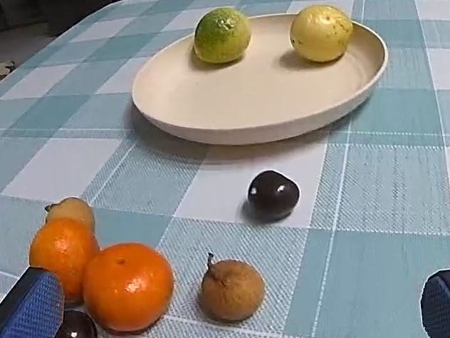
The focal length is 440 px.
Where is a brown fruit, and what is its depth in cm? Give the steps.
Location: (231, 292)
Edges: (201, 283), (263, 297)
Size in pixels = √((263 − 201)² + (297 − 283)²) = 64 px
True size ≈ 2.8 cm
Depth = focal length × true size ÷ size in pixels = 440 × 2.8 ÷ 64 = 19.2 cm
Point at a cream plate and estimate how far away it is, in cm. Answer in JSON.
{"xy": [267, 96], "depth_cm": 34.6}
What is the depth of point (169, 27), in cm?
55.0
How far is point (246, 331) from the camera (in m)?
0.187
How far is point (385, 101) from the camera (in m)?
0.319
